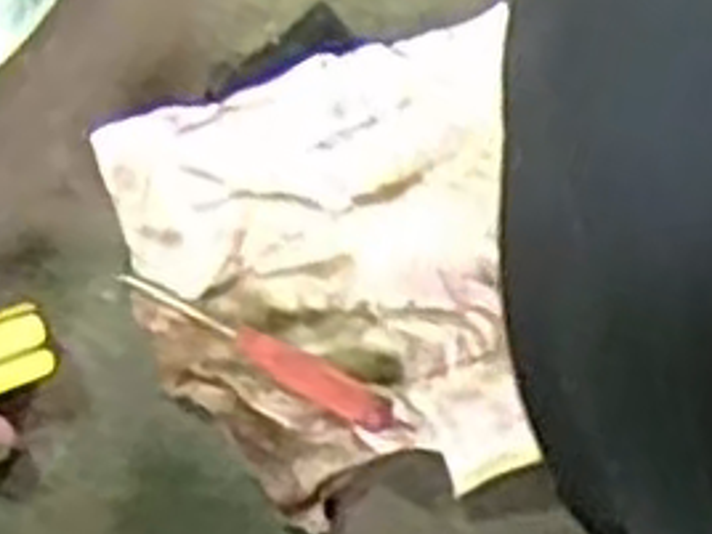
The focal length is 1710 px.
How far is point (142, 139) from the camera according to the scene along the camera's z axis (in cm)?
54.5

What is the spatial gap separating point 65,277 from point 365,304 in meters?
0.099

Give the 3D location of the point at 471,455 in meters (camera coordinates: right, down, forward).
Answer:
(0.035, 0.056, 0.512)

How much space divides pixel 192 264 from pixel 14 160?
0.242 feet

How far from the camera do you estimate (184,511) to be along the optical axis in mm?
508

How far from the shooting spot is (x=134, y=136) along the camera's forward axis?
54.4cm

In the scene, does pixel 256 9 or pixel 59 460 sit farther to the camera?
pixel 256 9

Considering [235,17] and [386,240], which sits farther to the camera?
[235,17]

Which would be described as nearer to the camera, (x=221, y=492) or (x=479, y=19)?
(x=221, y=492)

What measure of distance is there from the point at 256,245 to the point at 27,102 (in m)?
0.093

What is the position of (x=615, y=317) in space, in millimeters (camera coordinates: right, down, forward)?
(57, 11, 380)

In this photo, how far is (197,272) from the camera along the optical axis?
0.539 meters

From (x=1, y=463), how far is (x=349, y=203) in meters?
0.136

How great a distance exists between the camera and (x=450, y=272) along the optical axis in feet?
1.741

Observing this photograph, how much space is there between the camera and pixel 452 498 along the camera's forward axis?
51.4 cm

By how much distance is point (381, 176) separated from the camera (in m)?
0.553

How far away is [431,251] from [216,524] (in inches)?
4.24

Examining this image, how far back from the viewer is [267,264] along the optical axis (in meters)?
0.540

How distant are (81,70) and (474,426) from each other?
18.2cm

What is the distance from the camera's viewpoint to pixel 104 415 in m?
0.524

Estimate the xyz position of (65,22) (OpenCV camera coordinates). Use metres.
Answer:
(-0.099, -0.083, 0.578)
